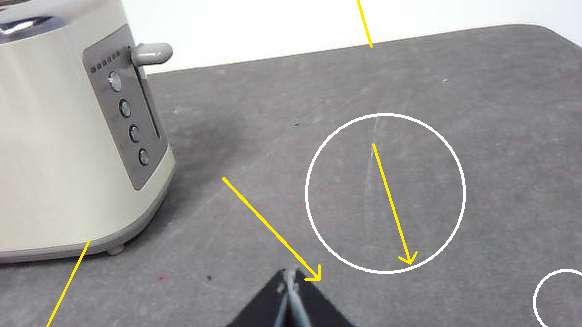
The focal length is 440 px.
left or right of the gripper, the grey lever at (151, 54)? left
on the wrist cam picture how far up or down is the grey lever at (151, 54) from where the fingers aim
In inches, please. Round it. 2 inches up
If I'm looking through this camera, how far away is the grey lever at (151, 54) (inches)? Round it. 13 inches
